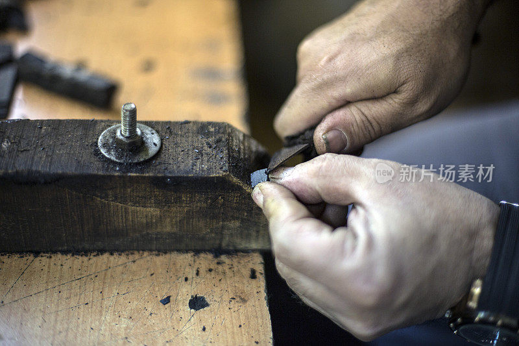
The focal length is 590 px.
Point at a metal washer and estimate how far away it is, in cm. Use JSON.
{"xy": [128, 154], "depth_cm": 27.1}
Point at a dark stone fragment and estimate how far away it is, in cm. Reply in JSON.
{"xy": [66, 80], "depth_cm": 36.3}
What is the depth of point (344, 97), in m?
0.312
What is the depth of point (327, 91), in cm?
31.5
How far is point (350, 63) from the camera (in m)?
0.310
